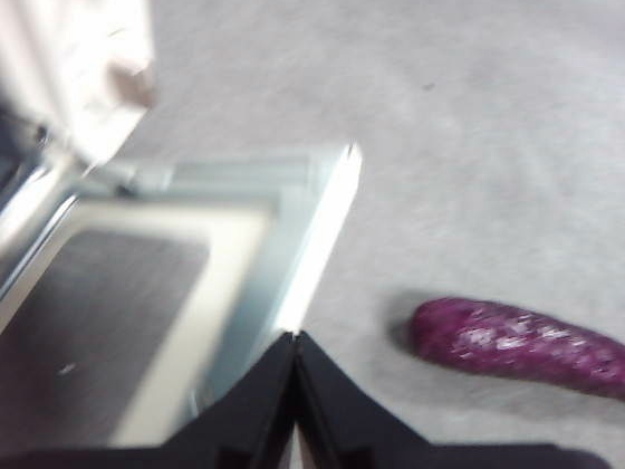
Query: lateral delta fingertips to the dark purple eggplant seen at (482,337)
Answer in a sentence.
Result: The left/right displacement of the dark purple eggplant relative to the tool tip is 9.5 centimeters right.
Query: What's the depth to the dark purple eggplant? Answer in a sentence.
Result: The camera is separated from the dark purple eggplant by 25.9 centimeters.
